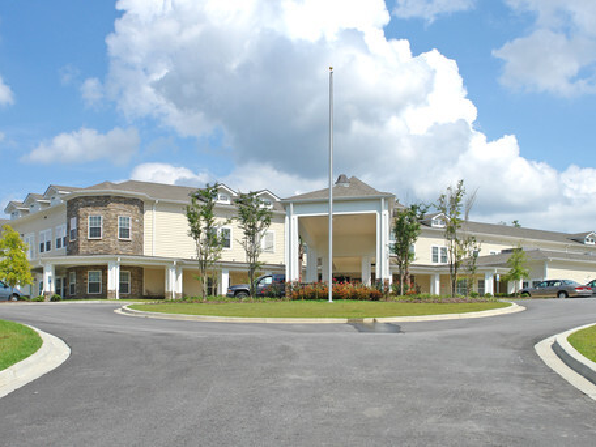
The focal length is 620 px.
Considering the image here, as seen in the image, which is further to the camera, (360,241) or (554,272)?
(554,272)

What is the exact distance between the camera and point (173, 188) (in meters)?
44.3

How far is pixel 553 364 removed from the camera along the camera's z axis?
10.4 m

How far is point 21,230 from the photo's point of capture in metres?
47.8

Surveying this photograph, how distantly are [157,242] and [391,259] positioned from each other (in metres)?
17.0

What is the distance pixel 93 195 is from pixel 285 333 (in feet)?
87.8

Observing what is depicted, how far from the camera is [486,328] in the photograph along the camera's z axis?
16498 mm

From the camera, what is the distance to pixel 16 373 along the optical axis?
882 cm

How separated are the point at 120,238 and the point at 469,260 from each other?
21.5m

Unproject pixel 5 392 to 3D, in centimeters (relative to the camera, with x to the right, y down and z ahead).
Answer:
(-383, 222, 786)

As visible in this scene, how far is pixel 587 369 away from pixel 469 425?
4008mm

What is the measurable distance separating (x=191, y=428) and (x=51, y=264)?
114 feet

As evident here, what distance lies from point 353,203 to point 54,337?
818 inches

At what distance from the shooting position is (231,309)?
22.7m

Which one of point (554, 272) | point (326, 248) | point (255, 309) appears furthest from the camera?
point (554, 272)

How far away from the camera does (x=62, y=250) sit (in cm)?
4021

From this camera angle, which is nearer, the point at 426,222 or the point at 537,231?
the point at 426,222

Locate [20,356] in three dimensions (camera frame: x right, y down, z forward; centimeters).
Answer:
(-470, 225, 1015)

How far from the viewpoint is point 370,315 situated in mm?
19480

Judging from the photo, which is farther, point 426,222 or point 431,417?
point 426,222

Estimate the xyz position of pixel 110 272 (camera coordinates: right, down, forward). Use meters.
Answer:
(-11.30, 2.95, 36.50)

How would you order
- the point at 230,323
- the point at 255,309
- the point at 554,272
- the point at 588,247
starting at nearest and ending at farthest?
the point at 230,323
the point at 255,309
the point at 554,272
the point at 588,247

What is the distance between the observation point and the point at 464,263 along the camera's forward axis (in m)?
45.7
